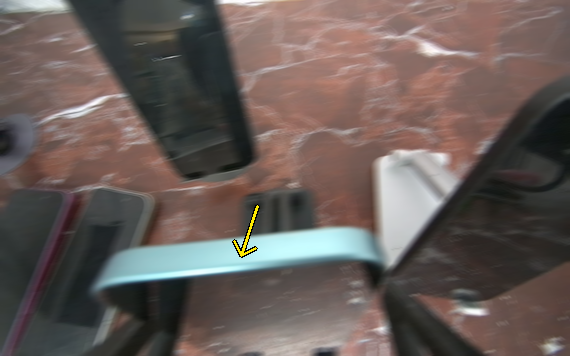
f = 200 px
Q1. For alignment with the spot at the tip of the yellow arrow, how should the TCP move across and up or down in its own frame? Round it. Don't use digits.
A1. One centimetre to the left, five centimetres up.

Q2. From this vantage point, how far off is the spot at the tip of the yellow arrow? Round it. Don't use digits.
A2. Four centimetres.

